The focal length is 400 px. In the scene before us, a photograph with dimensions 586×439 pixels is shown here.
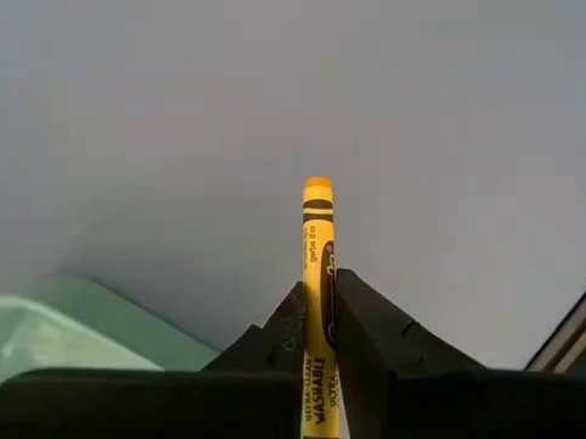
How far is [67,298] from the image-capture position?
0.157 meters

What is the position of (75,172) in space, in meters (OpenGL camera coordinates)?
(-0.099, 0.021, -0.172)

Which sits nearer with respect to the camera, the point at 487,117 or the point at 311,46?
the point at 311,46

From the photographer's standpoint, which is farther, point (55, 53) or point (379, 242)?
point (379, 242)

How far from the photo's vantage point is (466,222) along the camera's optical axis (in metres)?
0.215

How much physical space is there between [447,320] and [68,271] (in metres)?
0.199

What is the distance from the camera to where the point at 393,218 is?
0.206 metres

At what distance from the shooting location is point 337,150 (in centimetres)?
19.4

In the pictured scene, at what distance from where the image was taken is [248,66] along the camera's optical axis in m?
0.179

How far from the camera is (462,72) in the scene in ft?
0.652

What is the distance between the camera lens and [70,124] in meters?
0.169

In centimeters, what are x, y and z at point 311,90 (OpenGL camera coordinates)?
(0.9, 6.0, -18.6)

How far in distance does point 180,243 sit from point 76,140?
65mm

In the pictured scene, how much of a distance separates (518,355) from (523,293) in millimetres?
39

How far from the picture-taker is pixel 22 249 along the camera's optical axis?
174 mm

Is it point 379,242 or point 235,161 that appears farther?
point 379,242

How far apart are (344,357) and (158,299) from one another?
0.136 m
